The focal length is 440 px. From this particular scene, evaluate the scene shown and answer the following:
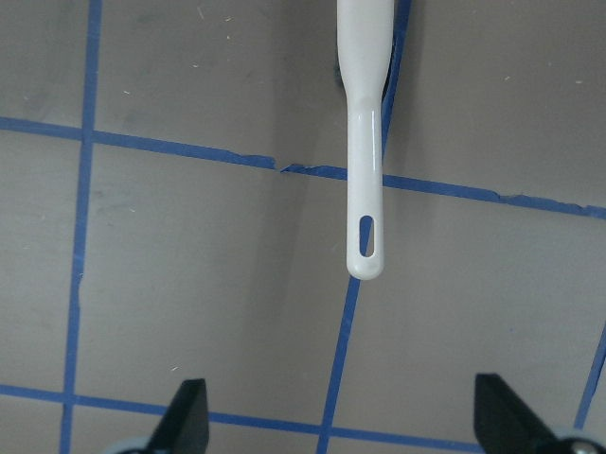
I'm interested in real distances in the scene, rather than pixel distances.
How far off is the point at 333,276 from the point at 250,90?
0.171 metres

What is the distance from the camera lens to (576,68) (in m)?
0.352

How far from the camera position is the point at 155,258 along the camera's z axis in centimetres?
37.7

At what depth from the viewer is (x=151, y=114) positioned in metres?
0.354

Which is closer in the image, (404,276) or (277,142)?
(277,142)

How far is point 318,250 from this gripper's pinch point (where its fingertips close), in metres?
0.222

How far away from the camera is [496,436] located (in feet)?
0.422

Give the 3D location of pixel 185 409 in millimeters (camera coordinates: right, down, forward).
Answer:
(-33, 51, 123)

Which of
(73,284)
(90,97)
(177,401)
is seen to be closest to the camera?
(177,401)

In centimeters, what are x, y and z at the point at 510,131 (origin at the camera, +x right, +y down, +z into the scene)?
(17.0, -8.0, 36.1)

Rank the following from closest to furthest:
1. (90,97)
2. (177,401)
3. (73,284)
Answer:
(177,401)
(90,97)
(73,284)

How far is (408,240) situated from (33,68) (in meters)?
0.334

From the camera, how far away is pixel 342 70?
0.302 meters

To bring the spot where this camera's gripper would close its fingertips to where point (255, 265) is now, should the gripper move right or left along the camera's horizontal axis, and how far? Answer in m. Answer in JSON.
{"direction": "left", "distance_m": 0.055}

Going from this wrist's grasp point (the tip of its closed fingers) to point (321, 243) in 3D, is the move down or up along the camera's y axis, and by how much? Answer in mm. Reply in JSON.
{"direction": "up", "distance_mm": 45}

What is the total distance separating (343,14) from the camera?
29.5cm

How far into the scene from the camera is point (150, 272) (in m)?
0.380

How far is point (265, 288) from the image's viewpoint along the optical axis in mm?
384

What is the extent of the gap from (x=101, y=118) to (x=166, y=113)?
0.171 ft

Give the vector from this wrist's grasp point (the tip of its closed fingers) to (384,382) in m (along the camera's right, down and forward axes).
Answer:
(0.062, 0.084, 0.244)

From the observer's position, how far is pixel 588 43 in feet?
1.143

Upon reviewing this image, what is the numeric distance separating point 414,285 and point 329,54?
0.676 feet

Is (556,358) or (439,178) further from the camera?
(556,358)

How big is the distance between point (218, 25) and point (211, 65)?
0.101ft

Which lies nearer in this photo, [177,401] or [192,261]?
[177,401]

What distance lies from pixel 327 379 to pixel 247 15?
317 mm

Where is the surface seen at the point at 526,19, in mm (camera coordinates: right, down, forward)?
(175, -165, 344)
